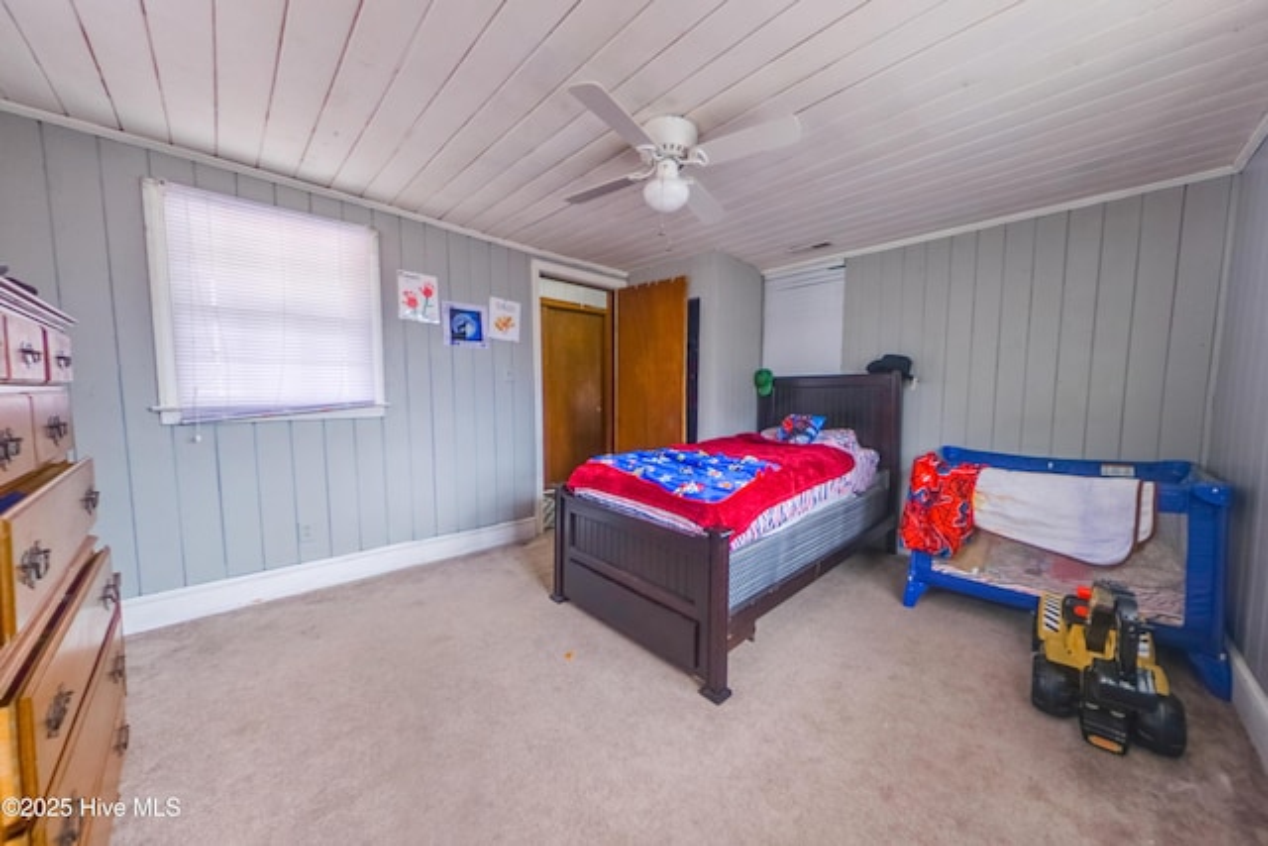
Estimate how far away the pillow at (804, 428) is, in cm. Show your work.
Edges: (778, 428), (823, 429)
Real size ≈ 34.4 cm
Size in the image = sqrt((823 - 778)^2 + (429 - 428)^2) = 45 px
Focal length ≈ 460 px
Distance = focal length * real size / size in the image = 460 * 34.4 / 45 = 351.6 cm
